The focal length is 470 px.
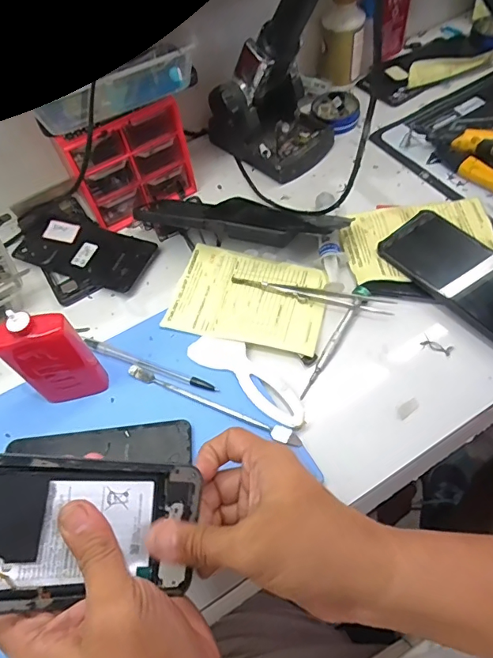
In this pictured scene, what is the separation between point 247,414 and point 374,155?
376mm

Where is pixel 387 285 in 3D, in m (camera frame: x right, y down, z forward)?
(0.138, -0.043, 0.455)

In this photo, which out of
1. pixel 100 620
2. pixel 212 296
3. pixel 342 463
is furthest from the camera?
pixel 212 296

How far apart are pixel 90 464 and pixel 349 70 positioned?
2.027ft

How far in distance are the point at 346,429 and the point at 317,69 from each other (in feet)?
1.724

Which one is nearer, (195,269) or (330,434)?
(330,434)

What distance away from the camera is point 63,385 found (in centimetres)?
39.5

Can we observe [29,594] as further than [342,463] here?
No

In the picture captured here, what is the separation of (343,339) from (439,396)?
96 millimetres

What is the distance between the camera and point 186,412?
15.87 inches

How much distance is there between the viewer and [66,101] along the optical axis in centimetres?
43.9

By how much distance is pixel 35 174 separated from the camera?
21.40 inches

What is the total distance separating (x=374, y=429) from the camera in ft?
1.274

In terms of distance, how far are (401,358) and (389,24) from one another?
1.760 ft

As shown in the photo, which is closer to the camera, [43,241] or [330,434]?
[330,434]

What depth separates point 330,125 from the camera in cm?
60.0

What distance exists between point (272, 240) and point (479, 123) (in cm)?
34.3

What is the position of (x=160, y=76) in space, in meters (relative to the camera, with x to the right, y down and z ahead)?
(-0.084, -0.246, 0.454)

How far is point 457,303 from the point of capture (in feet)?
1.406

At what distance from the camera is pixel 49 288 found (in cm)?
50.5

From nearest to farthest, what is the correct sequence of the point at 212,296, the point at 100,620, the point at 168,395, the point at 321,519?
the point at 100,620
the point at 321,519
the point at 168,395
the point at 212,296

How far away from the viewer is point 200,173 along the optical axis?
598 mm

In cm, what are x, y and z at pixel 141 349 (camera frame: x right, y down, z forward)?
(-10.1, 1.9, 44.6)
